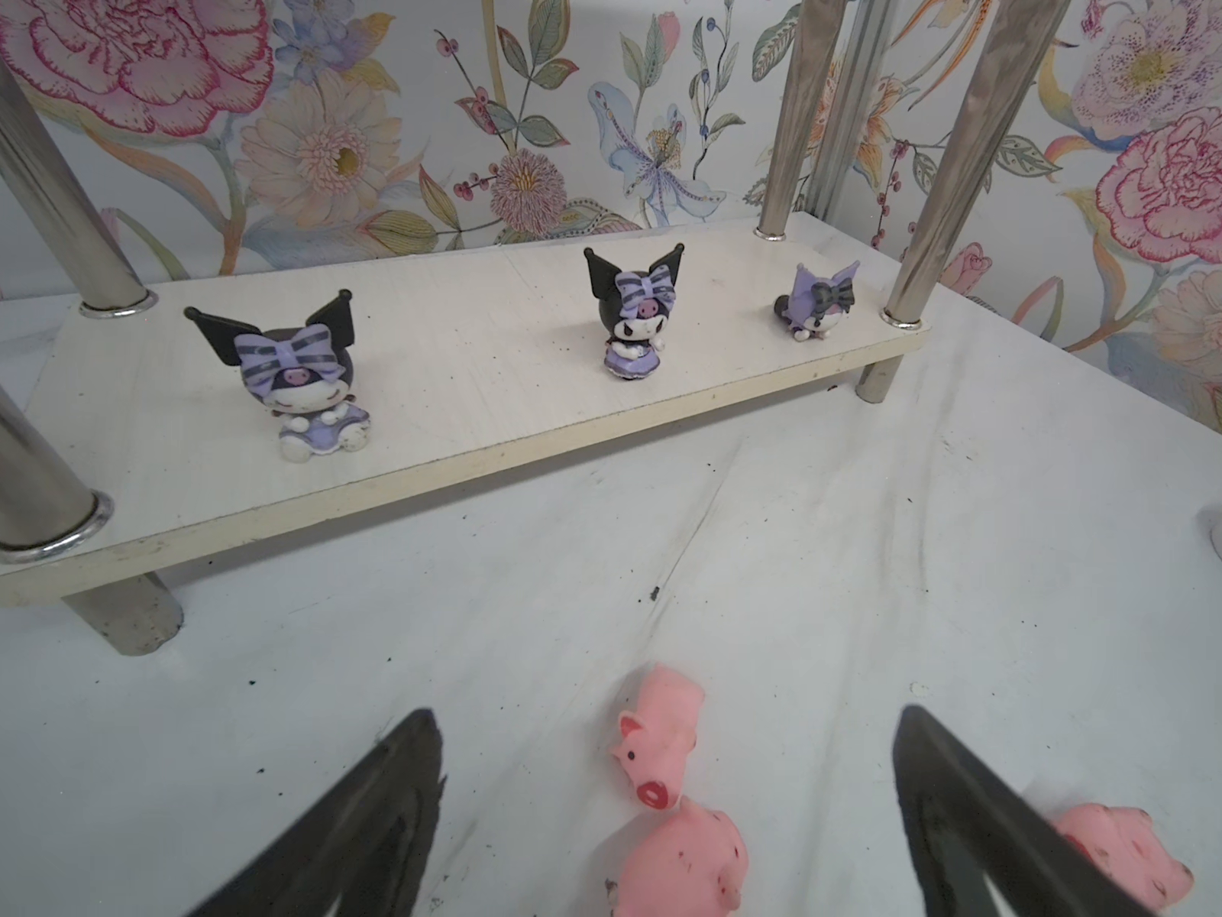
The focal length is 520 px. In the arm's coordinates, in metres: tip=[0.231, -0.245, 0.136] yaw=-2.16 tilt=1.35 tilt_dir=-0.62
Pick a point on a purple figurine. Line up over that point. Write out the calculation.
Purple figurine: pixel (822, 300)
Going straight down, the gripper lands at: (618, 898)
Offset right in the image: about 0.102 m
Offset up in the image: about 0.254 m
Image right, in the arm's axes = (cos(yaw), sin(yaw)) = (cos(-2.16), sin(-2.16)) = (-0.556, -0.831)
Image up, in the arm's axes = (-sin(yaw), cos(yaw)) = (0.831, -0.556)
Move = offset right * image right + offset up * image up = 0.102 * (-0.556, -0.831) + 0.254 * (0.831, -0.556) = (0.154, -0.226) m
Target = tip + move = (0.231, -0.245) + (0.154, -0.226) = (0.385, -0.471) m
Length of the move = sqrt(0.154^2 + (-0.226)^2) = 0.273 m
Lined up already (within 0.02 m)? 0.273 >= 0.02, so no
